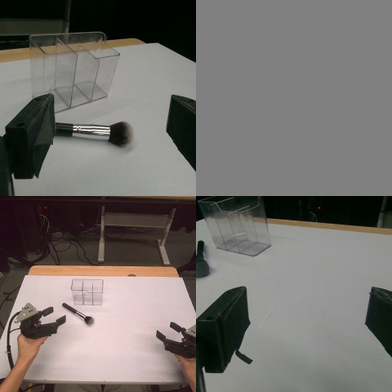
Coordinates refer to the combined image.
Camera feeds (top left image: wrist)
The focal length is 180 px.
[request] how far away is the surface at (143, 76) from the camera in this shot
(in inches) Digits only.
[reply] 17.0
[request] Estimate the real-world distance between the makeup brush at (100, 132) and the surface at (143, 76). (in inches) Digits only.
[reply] 9.4
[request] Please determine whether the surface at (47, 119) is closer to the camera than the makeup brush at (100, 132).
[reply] yes
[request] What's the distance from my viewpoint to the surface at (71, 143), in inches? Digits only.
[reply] 9.3
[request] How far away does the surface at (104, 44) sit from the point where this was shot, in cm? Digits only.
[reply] 30.6
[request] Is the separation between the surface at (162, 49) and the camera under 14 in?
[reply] no
